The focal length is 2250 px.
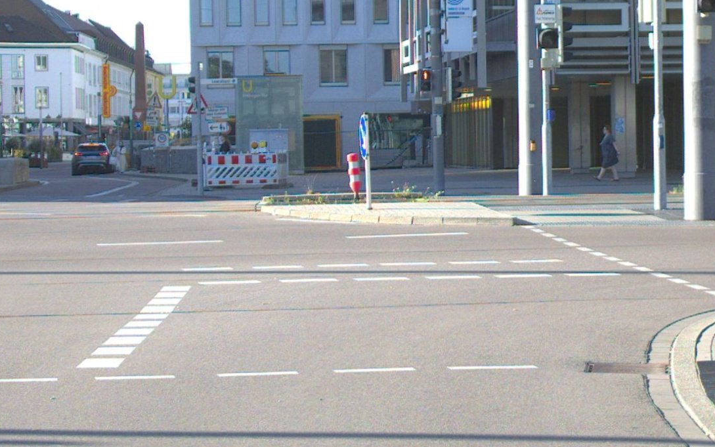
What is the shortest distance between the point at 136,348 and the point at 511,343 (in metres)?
2.49

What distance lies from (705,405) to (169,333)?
5090 millimetres

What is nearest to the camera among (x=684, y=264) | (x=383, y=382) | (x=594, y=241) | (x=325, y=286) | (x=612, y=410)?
(x=612, y=410)

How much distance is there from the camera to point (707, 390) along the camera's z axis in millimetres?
12698

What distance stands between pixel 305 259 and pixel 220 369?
10105 mm

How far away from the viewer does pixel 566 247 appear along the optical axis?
25.0 m

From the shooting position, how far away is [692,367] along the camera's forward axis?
13677mm

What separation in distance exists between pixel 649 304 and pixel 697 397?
5.82 meters

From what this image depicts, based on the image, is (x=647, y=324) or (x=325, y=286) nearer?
(x=647, y=324)

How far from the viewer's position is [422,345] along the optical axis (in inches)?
586

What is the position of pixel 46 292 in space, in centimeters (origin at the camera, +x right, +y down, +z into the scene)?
(-272, 59, 1975)

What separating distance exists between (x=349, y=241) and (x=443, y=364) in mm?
12256

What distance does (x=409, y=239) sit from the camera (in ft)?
86.6

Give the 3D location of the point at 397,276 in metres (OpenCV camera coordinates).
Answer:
(0.38, 0.49, 21.23)

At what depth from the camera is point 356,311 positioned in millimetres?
17844

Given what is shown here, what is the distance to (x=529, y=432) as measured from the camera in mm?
11013

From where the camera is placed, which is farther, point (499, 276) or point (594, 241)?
point (594, 241)

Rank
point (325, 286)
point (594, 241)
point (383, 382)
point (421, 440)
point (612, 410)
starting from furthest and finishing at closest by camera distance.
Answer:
point (594, 241)
point (325, 286)
point (383, 382)
point (612, 410)
point (421, 440)

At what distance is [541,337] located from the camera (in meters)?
15.4

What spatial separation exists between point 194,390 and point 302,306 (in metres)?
5.79

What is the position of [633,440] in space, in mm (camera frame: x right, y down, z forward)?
(1306, 1022, 10652)

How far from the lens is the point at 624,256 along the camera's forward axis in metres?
23.7

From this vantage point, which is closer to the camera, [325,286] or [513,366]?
[513,366]
